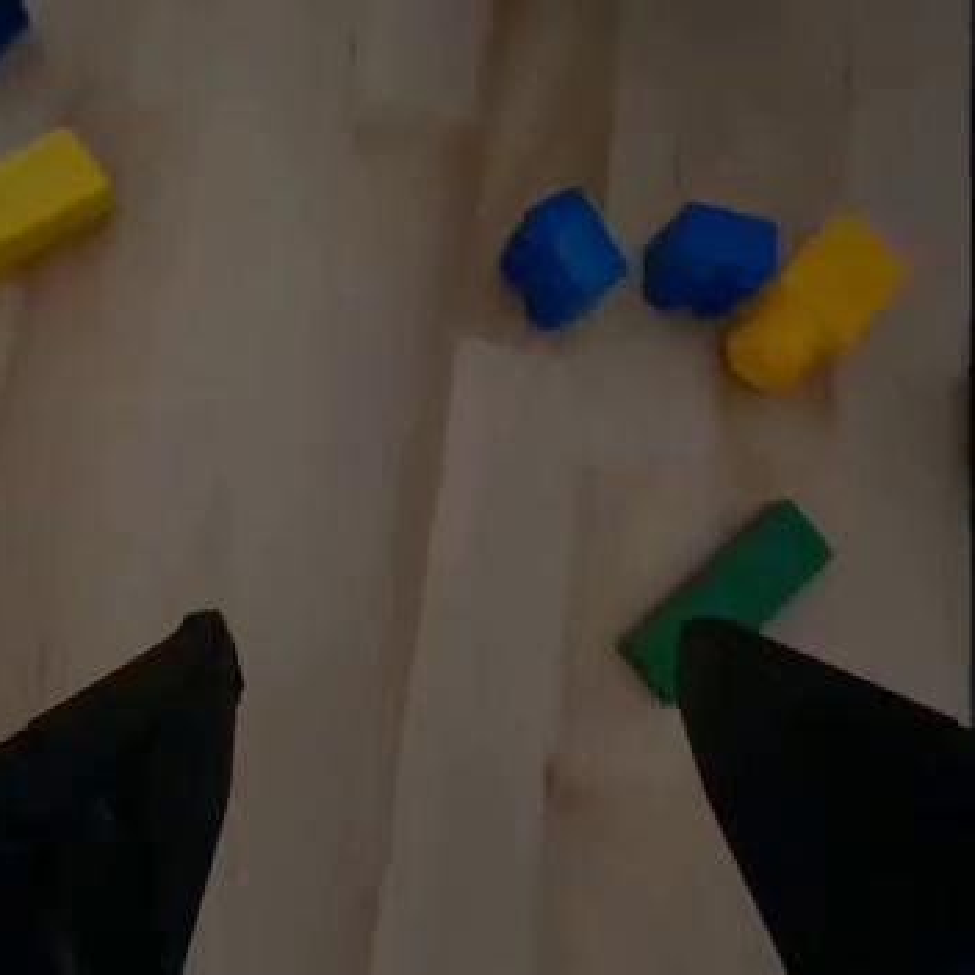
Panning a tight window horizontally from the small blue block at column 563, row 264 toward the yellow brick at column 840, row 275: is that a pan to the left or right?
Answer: right
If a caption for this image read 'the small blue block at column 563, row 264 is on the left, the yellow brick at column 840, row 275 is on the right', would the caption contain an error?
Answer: no
